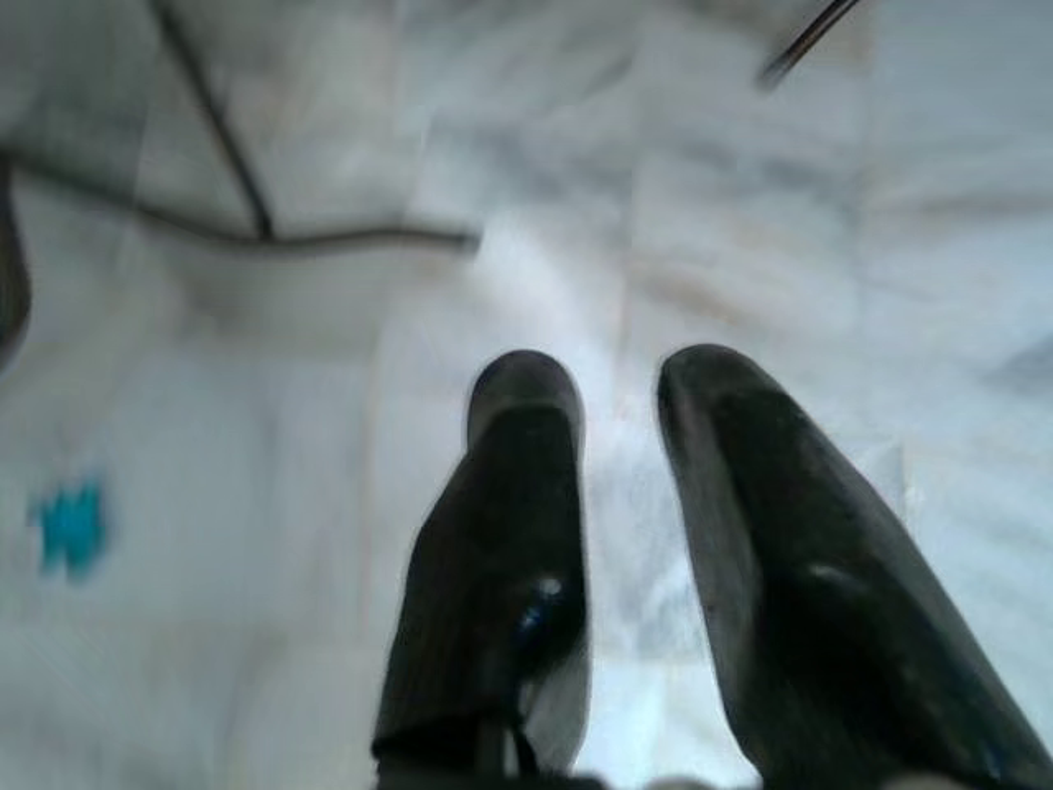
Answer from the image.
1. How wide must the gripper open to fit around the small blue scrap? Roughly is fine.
Looks like 65 mm.
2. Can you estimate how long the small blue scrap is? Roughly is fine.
Looks like 98 mm.
